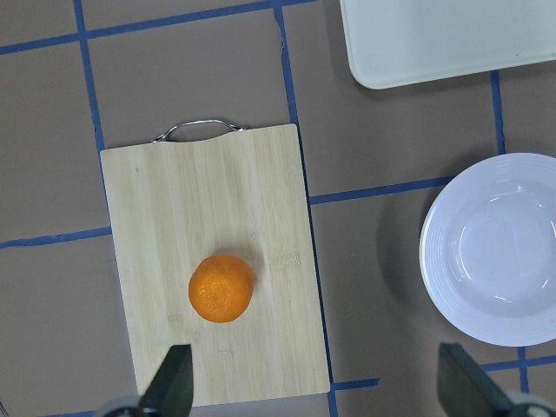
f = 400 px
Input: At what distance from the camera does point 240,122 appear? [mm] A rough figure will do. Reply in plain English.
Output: The depth is 491 millimeters.
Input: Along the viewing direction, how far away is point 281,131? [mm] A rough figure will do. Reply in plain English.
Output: It's 485 millimeters away.
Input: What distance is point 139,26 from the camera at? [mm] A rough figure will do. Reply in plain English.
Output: 487 millimeters or so.
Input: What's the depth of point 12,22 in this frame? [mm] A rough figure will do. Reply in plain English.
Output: It's roughly 492 millimeters from the lens.
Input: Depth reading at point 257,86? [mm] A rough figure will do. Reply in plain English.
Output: Point 257,86 sits about 487 millimeters away.
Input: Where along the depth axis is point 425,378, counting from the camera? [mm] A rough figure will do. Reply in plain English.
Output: Maybe 507 millimeters.
